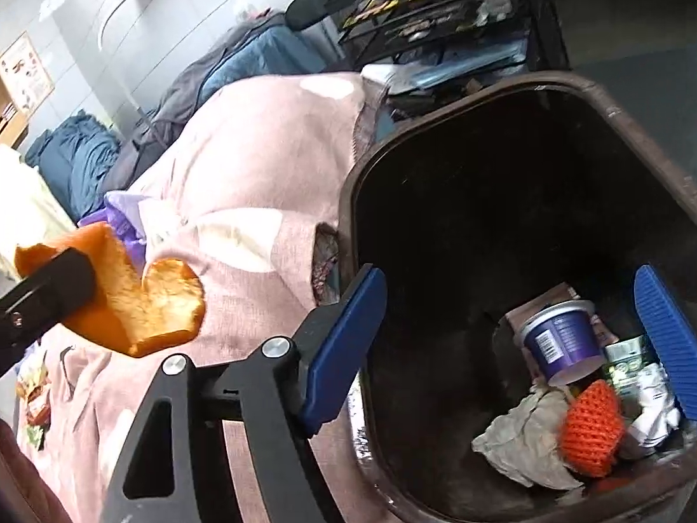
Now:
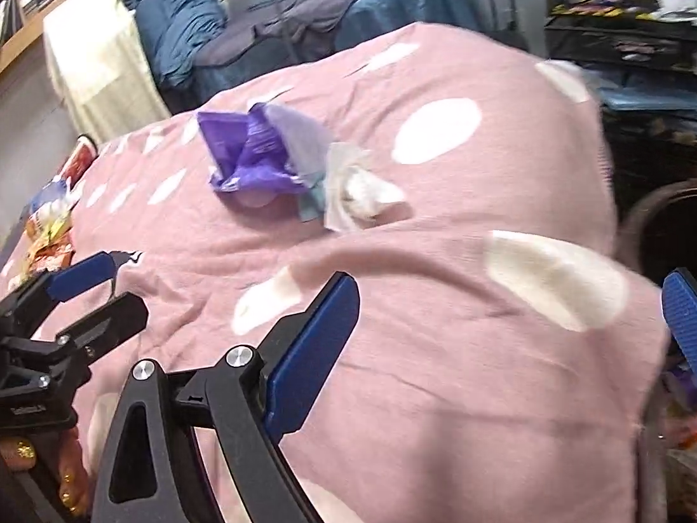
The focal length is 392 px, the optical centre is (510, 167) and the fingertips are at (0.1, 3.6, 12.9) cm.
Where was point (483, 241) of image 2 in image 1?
[195, 227]
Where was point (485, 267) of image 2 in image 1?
[199, 245]
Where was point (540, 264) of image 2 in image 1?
[228, 230]
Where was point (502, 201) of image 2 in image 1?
[226, 199]
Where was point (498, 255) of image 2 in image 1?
[205, 233]
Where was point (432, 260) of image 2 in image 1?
[173, 252]
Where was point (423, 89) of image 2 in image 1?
[208, 141]
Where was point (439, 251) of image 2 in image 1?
[174, 244]
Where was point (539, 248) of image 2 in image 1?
[224, 219]
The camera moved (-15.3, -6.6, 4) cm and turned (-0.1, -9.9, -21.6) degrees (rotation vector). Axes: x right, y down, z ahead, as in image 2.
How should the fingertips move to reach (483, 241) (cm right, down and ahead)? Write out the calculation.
In image 1: (195, 227)
Lens distortion: too large to triangulate
Depth ≈ 18.0 cm
Right of the camera = (x − centre x) × depth ÷ focal length = (483 − 510) × 18.0 ÷ 392 = -1.2 cm
Down from the camera = (y − centre y) × depth ÷ focal length = (241 − 167) × 18.0 ÷ 392 = 3.4 cm
Offset = (right, down, depth) − fingertips = (-1.2, 3.4, 18.0) − (0.1, 3.6, 12.9) = (-1.3, -0.2, 5.1) cm
Would closing now pinch that exact spot? no
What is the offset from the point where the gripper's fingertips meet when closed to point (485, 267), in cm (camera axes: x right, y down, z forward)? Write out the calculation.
In image 1: (199, 245)
Lens distortion: too large to triangulate
Depth ≈ 17.2 cm
Right of the camera = (x − centre x) × depth ÷ focal length = (485 − 510) × 17.2 ÷ 392 = -1.1 cm
Down from the camera = (y − centre y) × depth ÷ focal length = (267 − 167) × 17.2 ÷ 392 = 4.4 cm
Offset = (right, down, depth) − fingertips = (-1.1, 4.4, 17.2) − (0.1, 3.6, 12.9) = (-1.2, 0.8, 4.3) cm
Would closing now pinch that exact spot? no
